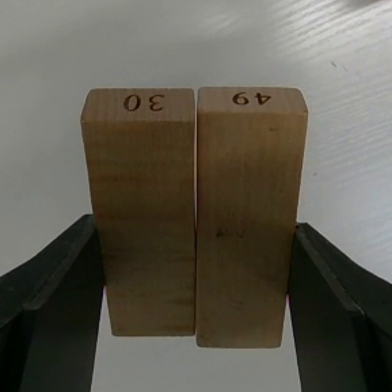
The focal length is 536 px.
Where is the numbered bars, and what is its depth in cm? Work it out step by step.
Pixel: (147, 217)
Edge pixels: (94, 212), (194, 212)
Apparent size = 194 - 94 = 100 px
Actual size ~ 2.4 cm
Distance = focal length * actual size / apparent size = 536 * 2.4 / 100 = 12.9 cm
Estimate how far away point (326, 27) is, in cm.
28.5
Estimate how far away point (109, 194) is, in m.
0.124
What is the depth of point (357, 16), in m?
0.282
